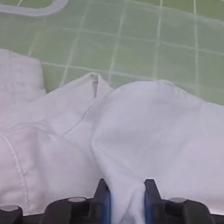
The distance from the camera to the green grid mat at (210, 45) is 304 mm.
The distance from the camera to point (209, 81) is 277 mm.
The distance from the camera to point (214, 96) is 268 mm.
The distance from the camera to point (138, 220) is 130 mm.
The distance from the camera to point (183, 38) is 305 mm.
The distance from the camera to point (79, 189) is 145 mm.
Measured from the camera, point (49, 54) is 281 mm away.
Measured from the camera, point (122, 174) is 140 mm away.
